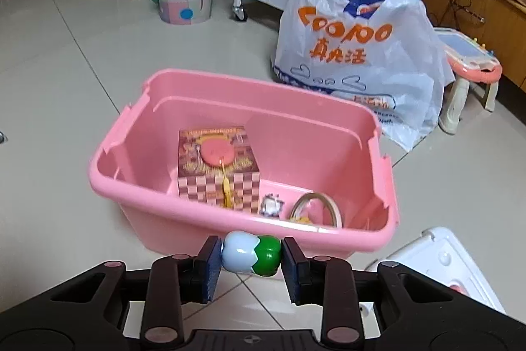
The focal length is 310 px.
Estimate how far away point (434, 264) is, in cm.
37.2
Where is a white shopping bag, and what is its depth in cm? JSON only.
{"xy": [359, 41], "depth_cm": 47.9}
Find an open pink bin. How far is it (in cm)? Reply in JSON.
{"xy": [217, 213], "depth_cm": 23.1}
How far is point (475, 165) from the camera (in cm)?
54.7
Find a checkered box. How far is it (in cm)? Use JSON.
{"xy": [216, 173], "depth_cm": 30.9}
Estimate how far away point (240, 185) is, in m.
0.316
